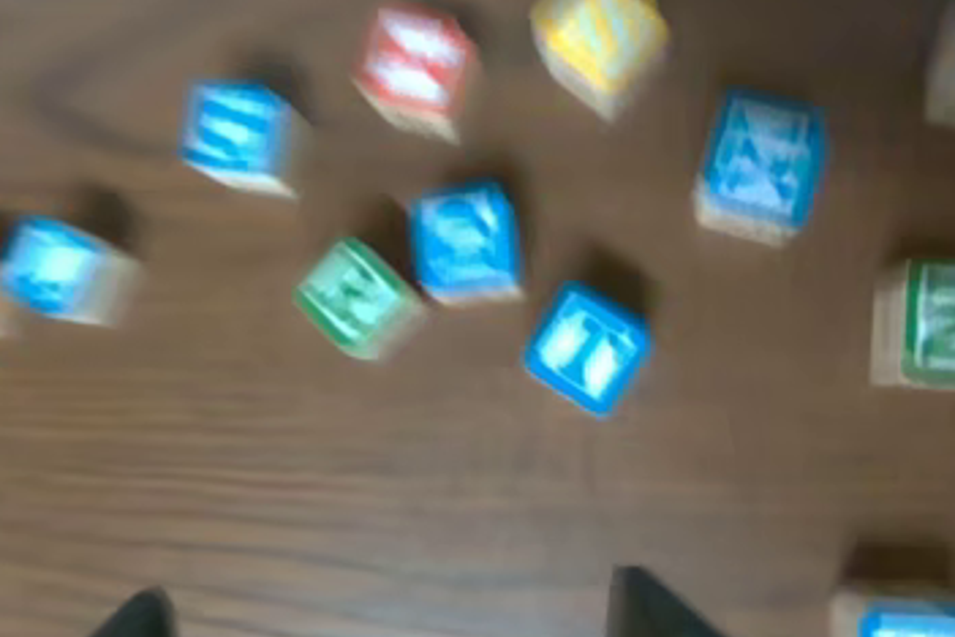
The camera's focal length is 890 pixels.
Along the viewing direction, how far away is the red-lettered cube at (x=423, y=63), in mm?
304mm
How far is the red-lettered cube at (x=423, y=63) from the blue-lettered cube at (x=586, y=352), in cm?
11.3cm
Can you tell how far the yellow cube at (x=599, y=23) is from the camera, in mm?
291mm
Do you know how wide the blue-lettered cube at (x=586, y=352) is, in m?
0.032m
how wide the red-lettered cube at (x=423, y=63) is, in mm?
39mm
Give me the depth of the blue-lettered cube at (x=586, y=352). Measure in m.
0.282m
